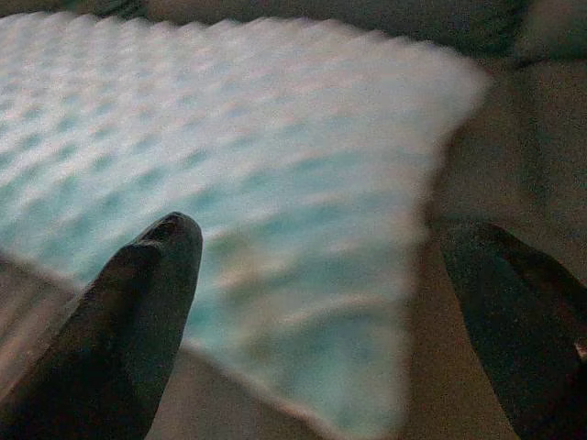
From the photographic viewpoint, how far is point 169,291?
7.8cm

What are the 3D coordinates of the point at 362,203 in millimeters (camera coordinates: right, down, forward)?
(26, -4, 140)

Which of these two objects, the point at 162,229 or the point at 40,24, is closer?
the point at 162,229

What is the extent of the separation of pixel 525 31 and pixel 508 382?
461 mm

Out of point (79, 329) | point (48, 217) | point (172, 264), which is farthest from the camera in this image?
point (48, 217)

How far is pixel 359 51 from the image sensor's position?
21.6 centimetres

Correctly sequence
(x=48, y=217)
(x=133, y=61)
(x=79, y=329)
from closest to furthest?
(x=79, y=329) < (x=48, y=217) < (x=133, y=61)

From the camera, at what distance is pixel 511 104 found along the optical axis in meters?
0.338

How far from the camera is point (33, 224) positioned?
0.146m

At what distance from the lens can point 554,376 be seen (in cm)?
6.4

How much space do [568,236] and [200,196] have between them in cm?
21.3

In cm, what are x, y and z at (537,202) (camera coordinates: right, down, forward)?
(16.0, -0.9, 24.2)

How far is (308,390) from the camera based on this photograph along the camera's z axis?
121 millimetres

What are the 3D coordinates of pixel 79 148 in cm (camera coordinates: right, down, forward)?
(-9.6, -3.0, 16.3)

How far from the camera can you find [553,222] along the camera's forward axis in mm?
227

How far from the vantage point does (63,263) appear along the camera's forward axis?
14.3 cm

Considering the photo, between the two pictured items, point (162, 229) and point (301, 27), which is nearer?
point (162, 229)

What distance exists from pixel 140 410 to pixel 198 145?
4.49 inches

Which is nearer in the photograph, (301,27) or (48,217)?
(48,217)

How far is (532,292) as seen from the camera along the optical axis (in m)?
0.067

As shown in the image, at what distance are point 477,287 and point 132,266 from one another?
76 mm

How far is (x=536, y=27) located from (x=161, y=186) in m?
0.449

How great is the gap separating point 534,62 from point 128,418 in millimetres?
486
